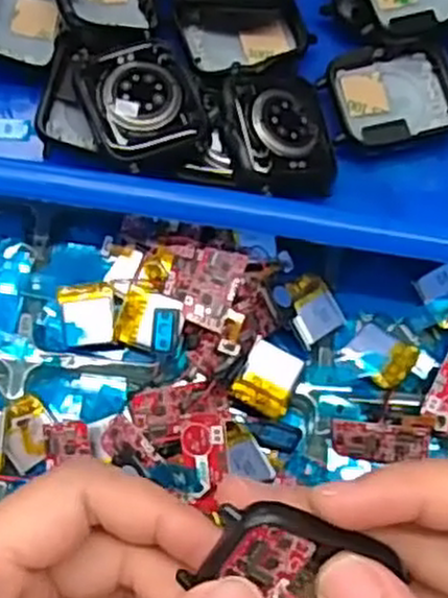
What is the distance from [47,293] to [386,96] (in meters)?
0.135

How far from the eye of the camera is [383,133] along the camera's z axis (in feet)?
0.903

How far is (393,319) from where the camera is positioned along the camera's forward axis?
272 mm

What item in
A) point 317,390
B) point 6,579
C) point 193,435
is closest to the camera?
point 6,579

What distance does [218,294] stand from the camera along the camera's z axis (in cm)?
25.1

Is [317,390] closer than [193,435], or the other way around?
[193,435]

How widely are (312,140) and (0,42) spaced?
110 millimetres

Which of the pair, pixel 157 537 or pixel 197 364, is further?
pixel 197 364

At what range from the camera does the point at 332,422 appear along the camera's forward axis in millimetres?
252

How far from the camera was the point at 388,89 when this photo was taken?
0.925ft

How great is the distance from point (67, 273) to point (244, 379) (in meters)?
0.070

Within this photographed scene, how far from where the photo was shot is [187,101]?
0.830 ft

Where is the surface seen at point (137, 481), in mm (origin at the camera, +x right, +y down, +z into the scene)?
(-20, 43, 184)

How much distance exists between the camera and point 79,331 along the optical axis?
25.4 cm

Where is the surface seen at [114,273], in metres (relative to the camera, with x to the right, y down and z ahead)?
(-0.036, -0.008, 0.258)

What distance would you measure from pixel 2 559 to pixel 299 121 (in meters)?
0.164

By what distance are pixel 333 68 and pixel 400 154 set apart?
3.7 cm

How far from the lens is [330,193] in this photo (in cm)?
26.6

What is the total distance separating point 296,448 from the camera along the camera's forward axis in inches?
10.01

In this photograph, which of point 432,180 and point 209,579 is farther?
point 432,180

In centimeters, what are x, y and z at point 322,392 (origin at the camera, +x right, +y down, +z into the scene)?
(3.1, 3.0, 25.6)

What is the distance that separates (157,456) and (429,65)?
16.4cm

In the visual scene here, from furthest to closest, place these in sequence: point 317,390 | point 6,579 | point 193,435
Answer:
point 317,390 → point 193,435 → point 6,579
